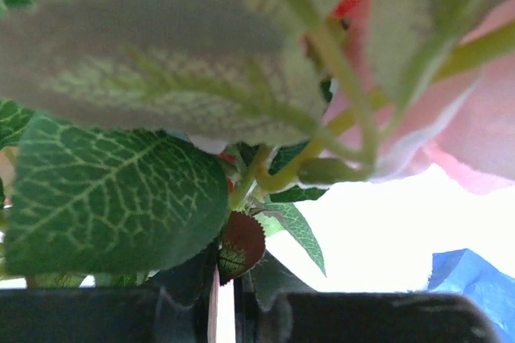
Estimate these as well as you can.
Input: If a robot misplaced the big leaf located at (119, 200) onto the large peach bloom located at (496, 136)'s location, which direction in the image fixes it, left or right? Format: JSON
Output: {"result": "left"}
Input: Sliding a ruler held flat across the picture from its top edge downward, which of the large peach bloom located at (496, 136) or the big leaf located at (119, 200) does the ruler reach first? Format: JSON
Output: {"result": "the large peach bloom"}
Input: Would nudging the large peach bloom located at (496, 136) a little to the left in the camera's view make the gap between the large peach bloom located at (496, 136) and the gripper smaller or larger? Format: JSON
Output: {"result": "smaller"}
